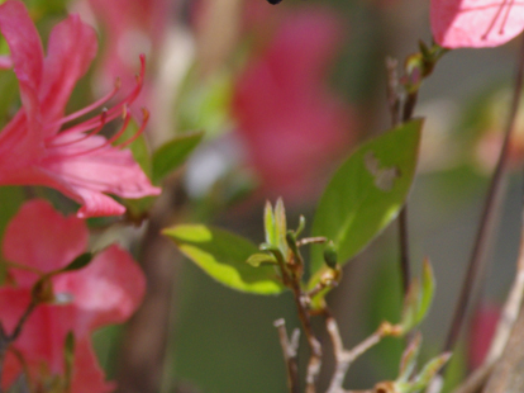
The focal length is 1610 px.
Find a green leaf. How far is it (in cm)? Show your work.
Position in the image: (367, 192)
Opposite edges: (313, 268), (418, 121)
Apparent span = √((418 − 313)² + (268 − 121)²) = 181 px
Real span ≈ 3.3 cm
Distance from the camera = focal length × real span ÷ apparent span = 1610 × 3.3 ÷ 181 = 29.4 cm
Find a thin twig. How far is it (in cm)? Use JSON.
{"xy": [489, 206], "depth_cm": 31.6}
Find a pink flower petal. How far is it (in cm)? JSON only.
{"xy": [486, 0], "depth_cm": 29.1}
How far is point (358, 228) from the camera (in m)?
0.297
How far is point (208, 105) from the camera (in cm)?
41.1
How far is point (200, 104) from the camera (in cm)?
40.9
